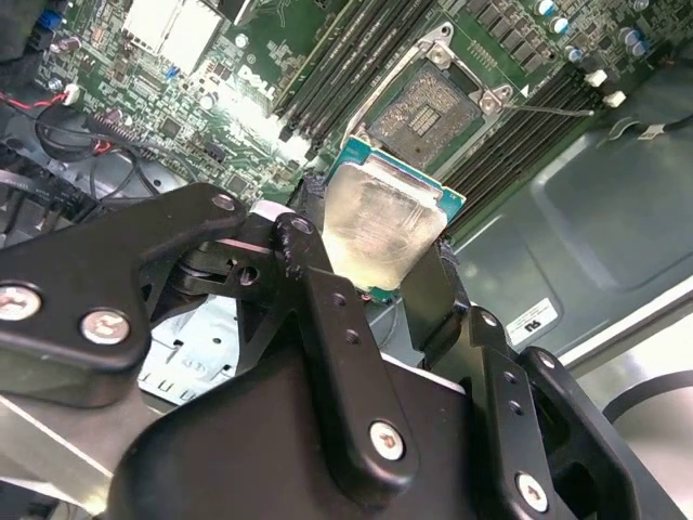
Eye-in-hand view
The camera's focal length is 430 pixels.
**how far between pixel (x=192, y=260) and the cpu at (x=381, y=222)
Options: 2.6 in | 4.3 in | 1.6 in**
2.6 in

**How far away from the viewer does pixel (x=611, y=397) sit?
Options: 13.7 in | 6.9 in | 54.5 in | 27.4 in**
13.7 in

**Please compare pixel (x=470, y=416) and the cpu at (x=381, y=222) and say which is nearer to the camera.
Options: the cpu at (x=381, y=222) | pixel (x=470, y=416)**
pixel (x=470, y=416)

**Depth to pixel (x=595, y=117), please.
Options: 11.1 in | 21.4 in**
11.1 in

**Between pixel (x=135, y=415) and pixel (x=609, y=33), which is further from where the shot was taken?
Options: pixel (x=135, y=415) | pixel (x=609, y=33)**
pixel (x=609, y=33)

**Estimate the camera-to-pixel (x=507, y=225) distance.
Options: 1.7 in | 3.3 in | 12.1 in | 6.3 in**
12.1 in

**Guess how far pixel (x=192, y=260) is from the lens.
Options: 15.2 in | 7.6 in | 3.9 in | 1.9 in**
3.9 in

